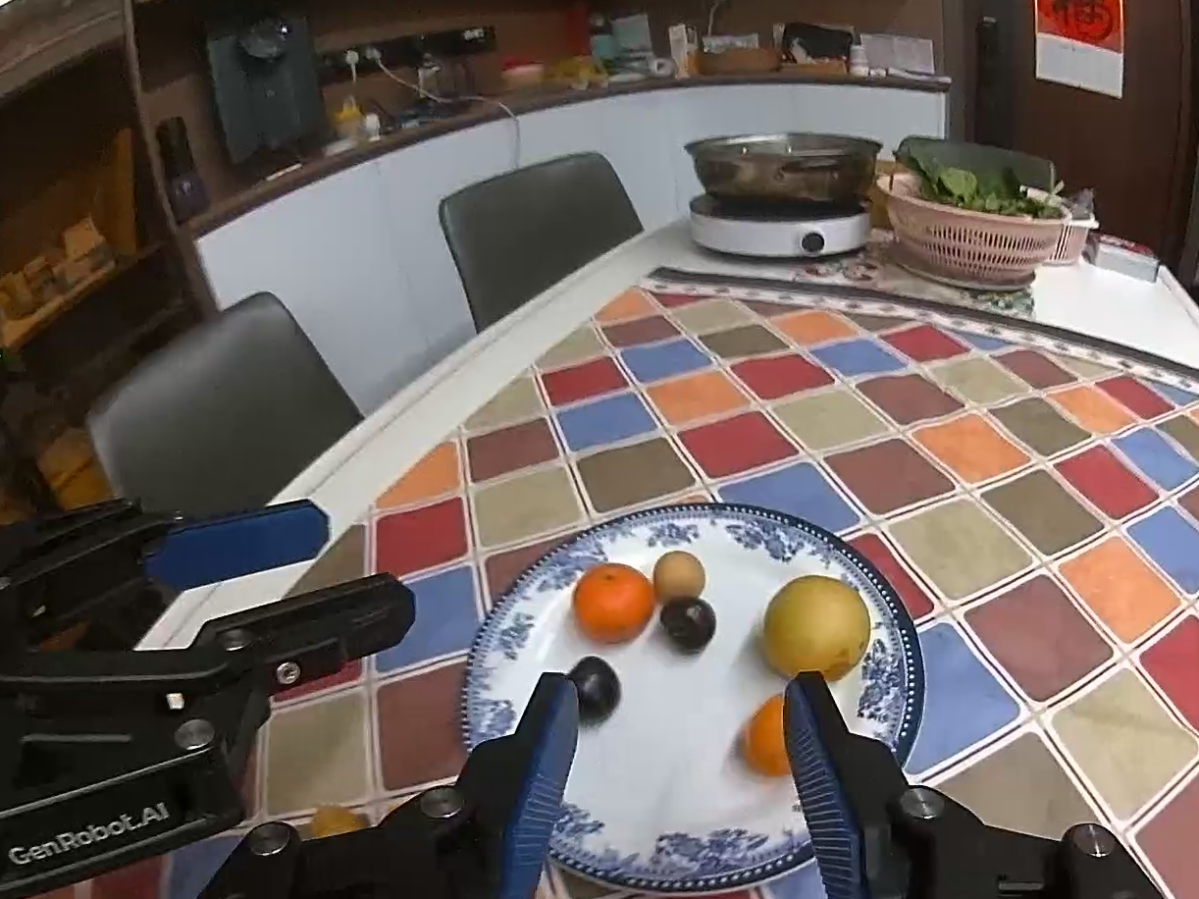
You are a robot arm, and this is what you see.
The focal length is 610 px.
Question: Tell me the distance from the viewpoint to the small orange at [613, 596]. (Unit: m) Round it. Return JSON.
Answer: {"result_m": 0.29}

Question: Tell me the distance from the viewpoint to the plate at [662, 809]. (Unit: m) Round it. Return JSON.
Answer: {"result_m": 0.23}

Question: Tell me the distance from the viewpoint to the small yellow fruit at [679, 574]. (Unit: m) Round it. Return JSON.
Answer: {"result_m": 0.30}

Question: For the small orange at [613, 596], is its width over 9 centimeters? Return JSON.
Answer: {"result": false}

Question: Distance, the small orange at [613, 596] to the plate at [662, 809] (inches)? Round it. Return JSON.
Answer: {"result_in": 4}

